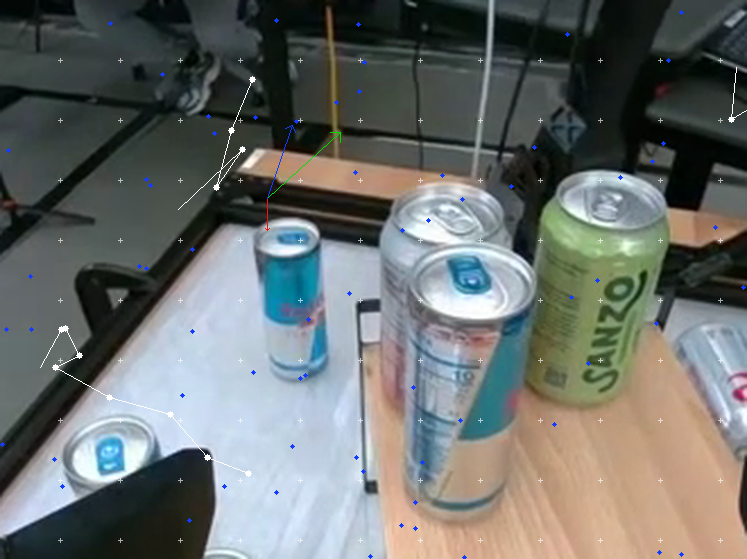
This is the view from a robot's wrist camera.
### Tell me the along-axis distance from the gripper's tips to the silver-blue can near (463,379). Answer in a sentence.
In the gripper's forward direction, the gap from the tips to the silver-blue can near (463,379) measures 186 millimeters.

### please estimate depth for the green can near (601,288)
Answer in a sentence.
In camera coordinates, the green can near (601,288) has a depth of 366 millimeters.

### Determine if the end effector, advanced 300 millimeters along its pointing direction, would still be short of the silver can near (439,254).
no

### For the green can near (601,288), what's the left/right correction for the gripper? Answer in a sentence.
The side offset from the fingertips to the green can near (601,288) works out to 87 millimeters to the right.

